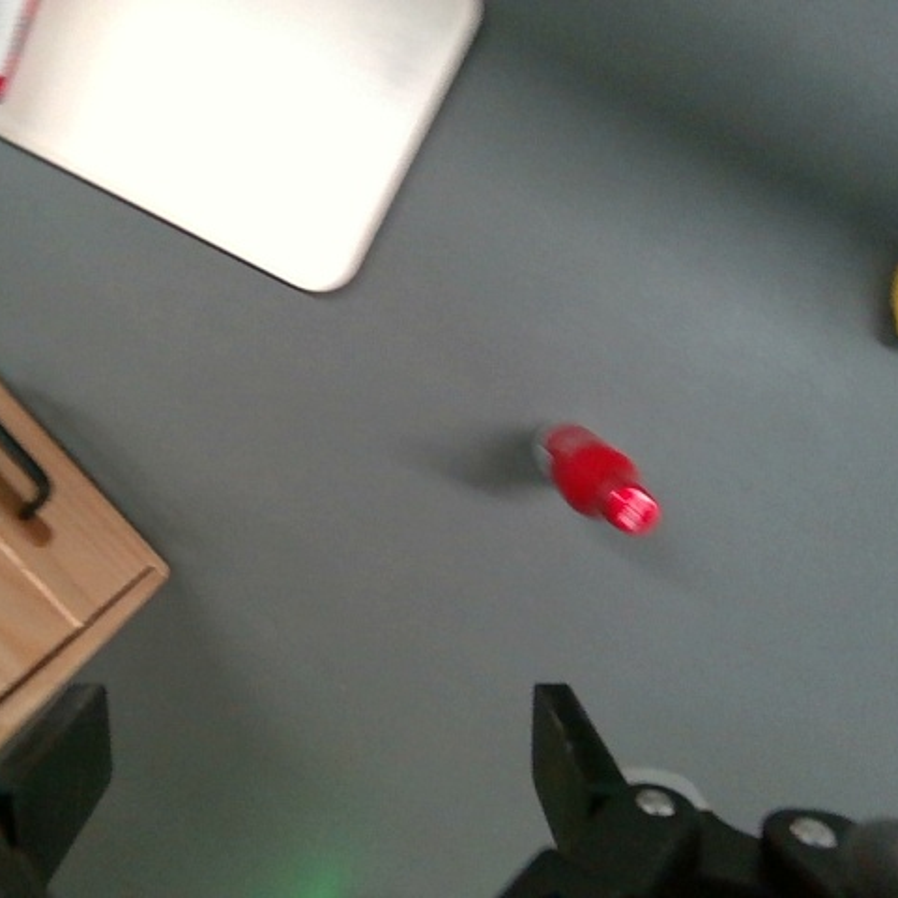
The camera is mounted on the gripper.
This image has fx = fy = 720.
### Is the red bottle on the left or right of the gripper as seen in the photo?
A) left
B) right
B) right

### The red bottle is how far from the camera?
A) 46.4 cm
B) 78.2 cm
A) 46.4 cm

